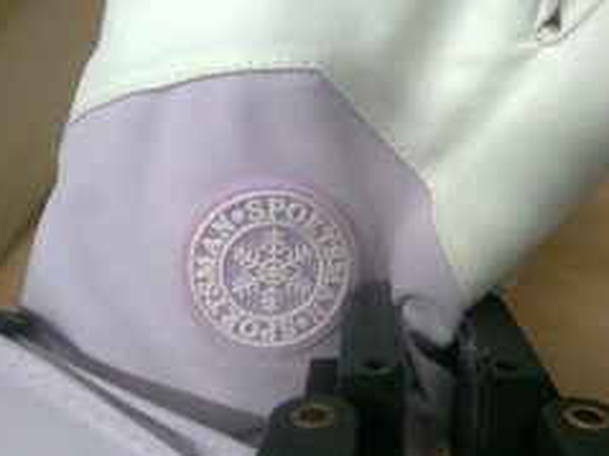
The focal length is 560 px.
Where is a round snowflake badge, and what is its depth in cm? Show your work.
Location: (266, 271)
Opposite edges: (187, 267), (352, 267)
Apparent span = 352 - 187 = 165 px
Real span: about 2.8 cm
Depth = focal length * real span / apparent span = 560 * 2.8 / 165 = 9.5 cm
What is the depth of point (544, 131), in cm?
8.5
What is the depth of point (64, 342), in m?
0.101
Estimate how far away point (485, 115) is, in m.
0.087
